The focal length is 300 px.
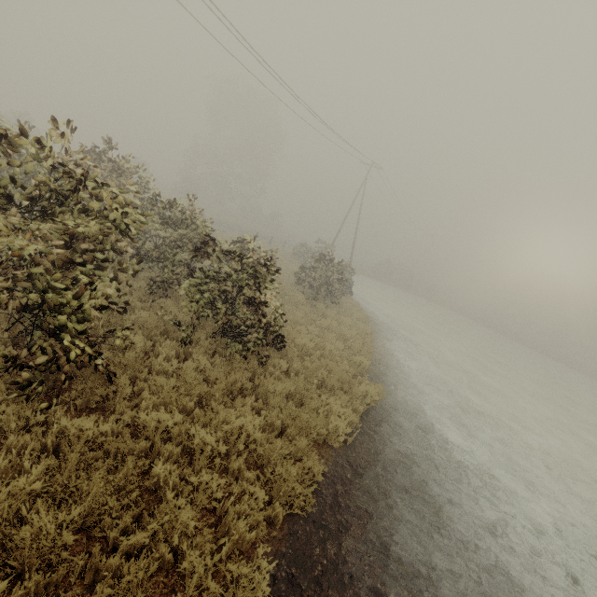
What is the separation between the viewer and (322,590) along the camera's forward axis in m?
3.80

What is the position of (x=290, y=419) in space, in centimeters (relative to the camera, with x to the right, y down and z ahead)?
(-16, 245, 605)

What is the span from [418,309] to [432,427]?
29.4 metres

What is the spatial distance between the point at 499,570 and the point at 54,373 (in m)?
8.36

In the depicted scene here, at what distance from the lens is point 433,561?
4.88m

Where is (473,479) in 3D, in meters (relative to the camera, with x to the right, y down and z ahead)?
(4.41, 4.58, 7.53)

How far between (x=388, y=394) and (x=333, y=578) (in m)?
6.61

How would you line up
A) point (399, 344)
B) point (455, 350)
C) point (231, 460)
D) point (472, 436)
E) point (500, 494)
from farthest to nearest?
point (455, 350)
point (399, 344)
point (472, 436)
point (500, 494)
point (231, 460)

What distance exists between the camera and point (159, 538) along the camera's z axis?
3.59 metres

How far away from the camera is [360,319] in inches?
642

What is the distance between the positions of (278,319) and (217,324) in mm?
1572

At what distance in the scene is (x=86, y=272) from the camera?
448 centimetres

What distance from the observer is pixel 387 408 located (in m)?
9.09

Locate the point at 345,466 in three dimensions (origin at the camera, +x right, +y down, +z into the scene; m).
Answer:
(0.95, 3.39, 6.00)

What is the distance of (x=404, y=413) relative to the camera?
923 cm

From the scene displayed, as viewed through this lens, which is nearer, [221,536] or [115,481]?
[115,481]

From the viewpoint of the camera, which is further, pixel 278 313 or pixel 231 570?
pixel 278 313

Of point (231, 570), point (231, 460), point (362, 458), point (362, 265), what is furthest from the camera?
point (362, 265)

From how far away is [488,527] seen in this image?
6156 millimetres

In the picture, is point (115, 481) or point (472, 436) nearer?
point (115, 481)

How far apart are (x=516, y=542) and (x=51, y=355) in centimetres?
914

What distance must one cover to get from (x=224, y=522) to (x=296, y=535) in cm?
115
